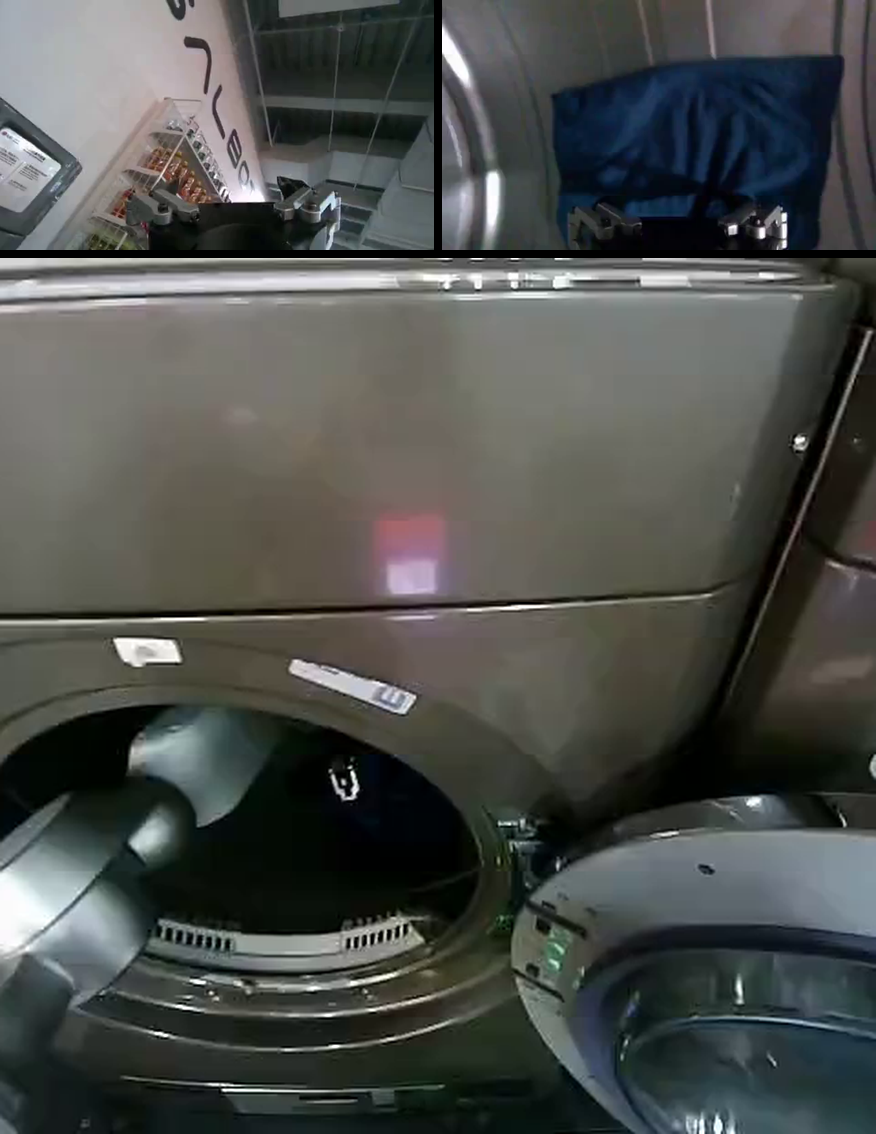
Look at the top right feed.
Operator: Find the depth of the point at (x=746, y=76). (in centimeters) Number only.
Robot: 23.0
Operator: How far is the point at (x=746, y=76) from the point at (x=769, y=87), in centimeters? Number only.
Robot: 2.6
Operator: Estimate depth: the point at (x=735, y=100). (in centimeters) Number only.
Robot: 23.8
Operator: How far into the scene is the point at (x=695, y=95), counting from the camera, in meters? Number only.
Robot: 0.237
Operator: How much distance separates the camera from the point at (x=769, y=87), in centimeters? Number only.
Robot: 23.1
